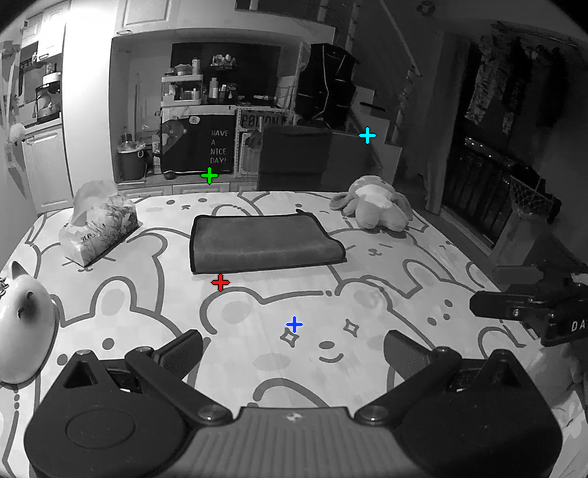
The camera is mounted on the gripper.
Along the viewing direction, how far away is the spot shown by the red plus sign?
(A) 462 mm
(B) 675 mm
A
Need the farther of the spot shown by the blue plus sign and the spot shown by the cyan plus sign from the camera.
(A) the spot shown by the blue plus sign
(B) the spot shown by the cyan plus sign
B
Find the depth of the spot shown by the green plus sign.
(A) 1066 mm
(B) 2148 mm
B
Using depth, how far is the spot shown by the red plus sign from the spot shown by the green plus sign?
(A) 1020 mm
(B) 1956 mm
B
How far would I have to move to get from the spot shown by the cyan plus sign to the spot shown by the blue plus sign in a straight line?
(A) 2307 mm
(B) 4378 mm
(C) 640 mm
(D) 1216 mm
A
